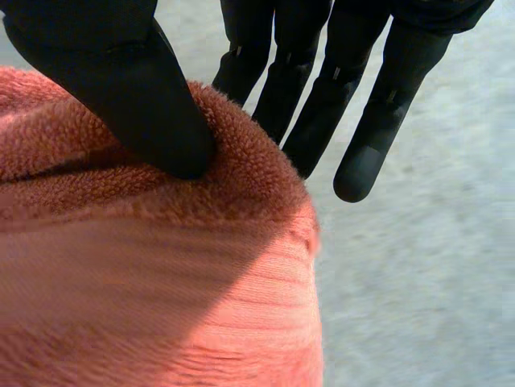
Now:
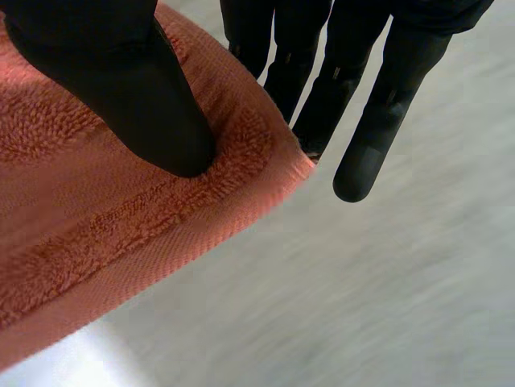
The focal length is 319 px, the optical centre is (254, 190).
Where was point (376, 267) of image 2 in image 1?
[465, 342]
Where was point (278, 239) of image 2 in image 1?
[355, 321]
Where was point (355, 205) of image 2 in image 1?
[429, 277]
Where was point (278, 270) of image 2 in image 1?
[360, 353]
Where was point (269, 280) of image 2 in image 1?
[351, 365]
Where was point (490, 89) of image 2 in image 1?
out of view
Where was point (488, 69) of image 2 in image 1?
out of view
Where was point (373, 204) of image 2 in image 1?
[448, 274]
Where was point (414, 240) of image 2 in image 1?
[503, 309]
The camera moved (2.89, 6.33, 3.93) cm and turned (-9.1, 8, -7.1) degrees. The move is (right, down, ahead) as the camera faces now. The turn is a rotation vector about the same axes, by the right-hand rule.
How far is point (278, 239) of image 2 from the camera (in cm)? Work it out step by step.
Match in image 1: (355, 321)
Lens distortion: small
Corrected for the turn = (355, 321) rotated by (9.1, -8, 7.1) degrees = (292, 270)
Shift in y = 270 - 239 = 31 px
Pixels from centre = 270 - 190 = 80 px
Depth = (focal length × move down - pixels from centre × move ahead) / shift = (319 × 6.33 - 80 × 3.93) / 31 = (2019.27 - 314.4) / 31 = 1704.87 / 31 = 55.0 cm
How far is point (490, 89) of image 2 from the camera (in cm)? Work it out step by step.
Match in image 1: out of view, so can't triangulate
Estimated depth ≈ 56.1 cm
